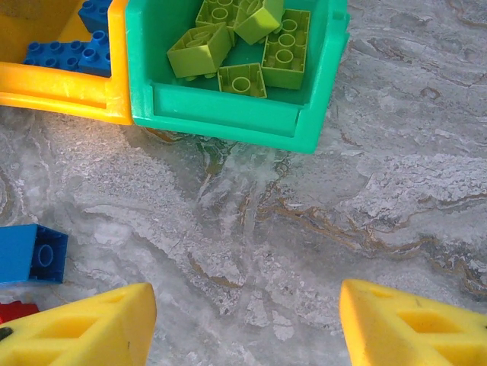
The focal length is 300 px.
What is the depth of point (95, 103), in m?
0.194
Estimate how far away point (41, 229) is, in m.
0.175
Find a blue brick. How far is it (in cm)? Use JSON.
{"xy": [93, 15], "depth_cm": 24.5}
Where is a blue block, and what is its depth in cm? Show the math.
Location: (33, 249)
Opposite edges: (33, 281), (34, 224)
Apparent span = √((34 - 33)² + (281 - 224)²) = 57 px
Physical span ≈ 3.2 cm
Distance = focal length · physical span / apparent span = 300 · 3.2 / 57 = 16.8 cm
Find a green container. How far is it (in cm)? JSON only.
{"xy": [284, 121], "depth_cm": 18.2}
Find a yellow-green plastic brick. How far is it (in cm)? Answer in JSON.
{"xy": [200, 51], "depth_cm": 19.7}
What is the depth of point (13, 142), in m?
0.227
